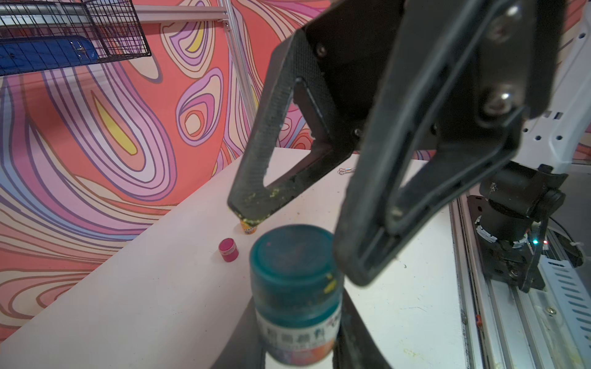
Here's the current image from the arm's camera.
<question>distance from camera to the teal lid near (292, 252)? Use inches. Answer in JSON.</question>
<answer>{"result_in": 2.8}</answer>
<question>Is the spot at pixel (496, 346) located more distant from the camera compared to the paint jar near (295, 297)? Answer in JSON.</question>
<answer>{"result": true}</answer>
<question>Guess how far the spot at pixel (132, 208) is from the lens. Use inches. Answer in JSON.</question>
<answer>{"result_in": 21.3}</answer>
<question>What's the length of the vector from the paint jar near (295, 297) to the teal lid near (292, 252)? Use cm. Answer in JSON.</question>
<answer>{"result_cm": 1.4}</answer>
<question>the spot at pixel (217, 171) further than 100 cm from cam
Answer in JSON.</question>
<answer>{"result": false}</answer>
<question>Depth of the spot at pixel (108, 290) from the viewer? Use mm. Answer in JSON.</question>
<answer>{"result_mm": 420}</answer>
